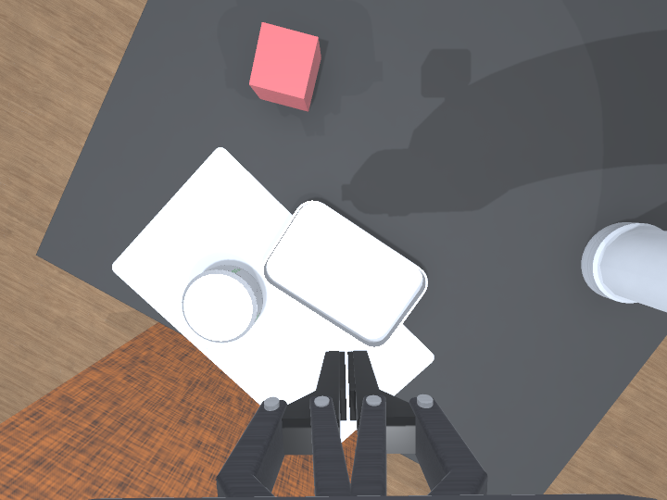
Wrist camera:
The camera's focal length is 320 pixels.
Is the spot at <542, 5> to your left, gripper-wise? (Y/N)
N.
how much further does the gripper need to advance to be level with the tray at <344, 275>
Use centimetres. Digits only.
24.7
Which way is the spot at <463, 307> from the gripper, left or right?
right
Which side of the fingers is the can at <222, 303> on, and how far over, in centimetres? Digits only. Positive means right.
-13.3
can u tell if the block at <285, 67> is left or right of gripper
left
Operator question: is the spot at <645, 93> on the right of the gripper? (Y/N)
Y.
